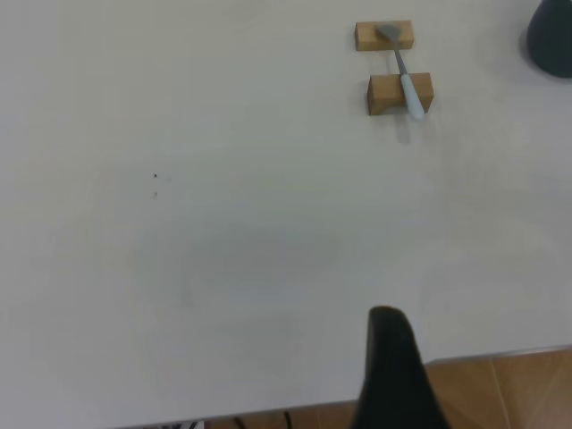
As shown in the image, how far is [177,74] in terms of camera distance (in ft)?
1.985

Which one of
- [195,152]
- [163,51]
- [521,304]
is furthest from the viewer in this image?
[163,51]

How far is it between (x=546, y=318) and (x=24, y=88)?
57.1 cm

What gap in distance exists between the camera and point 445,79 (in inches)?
23.51

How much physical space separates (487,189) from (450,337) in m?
0.155

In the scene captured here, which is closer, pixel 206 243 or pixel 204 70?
pixel 206 243

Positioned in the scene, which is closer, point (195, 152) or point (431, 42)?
point (195, 152)

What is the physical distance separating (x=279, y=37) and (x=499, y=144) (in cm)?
26.9

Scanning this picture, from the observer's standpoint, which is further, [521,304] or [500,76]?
[500,76]

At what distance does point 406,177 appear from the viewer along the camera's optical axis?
54.3cm

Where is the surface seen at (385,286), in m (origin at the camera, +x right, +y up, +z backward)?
(0.084, -0.059, -0.493)

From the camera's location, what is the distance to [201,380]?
18.05 inches

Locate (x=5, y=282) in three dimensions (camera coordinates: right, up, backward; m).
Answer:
(-0.258, -0.056, -0.500)

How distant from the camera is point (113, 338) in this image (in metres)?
0.475

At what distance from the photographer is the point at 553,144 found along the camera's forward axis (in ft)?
1.831

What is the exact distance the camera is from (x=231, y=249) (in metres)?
0.511

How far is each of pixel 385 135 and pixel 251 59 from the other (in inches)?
6.92

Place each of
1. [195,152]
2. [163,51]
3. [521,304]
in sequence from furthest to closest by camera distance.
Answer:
[163,51], [195,152], [521,304]

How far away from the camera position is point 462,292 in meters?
0.489

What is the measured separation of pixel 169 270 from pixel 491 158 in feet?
1.094

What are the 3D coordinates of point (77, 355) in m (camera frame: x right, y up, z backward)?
(-0.182, -0.114, -0.470)

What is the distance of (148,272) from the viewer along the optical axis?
502 millimetres

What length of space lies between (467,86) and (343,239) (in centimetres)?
22.9
